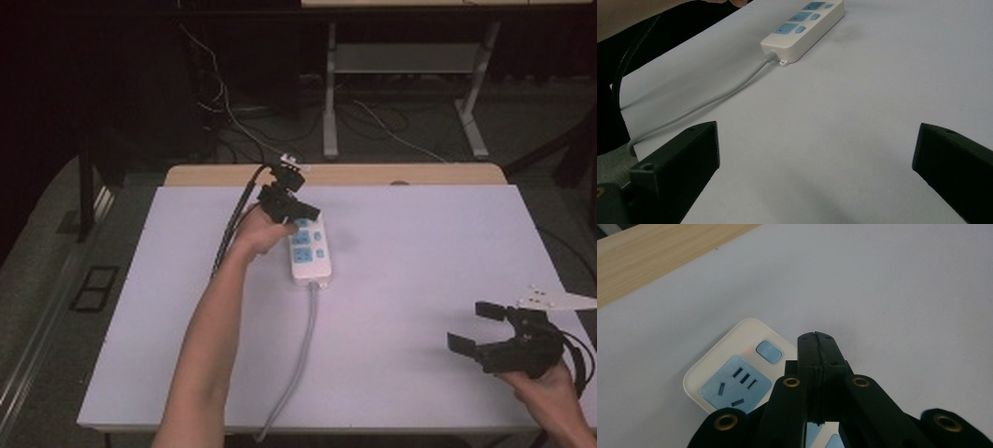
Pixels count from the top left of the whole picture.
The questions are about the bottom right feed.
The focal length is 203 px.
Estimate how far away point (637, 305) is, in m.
0.174
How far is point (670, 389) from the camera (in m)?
0.152
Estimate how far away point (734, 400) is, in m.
0.129
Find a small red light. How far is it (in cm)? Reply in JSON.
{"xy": [747, 350], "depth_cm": 14.5}
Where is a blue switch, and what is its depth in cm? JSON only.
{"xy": [767, 351], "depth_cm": 14.7}
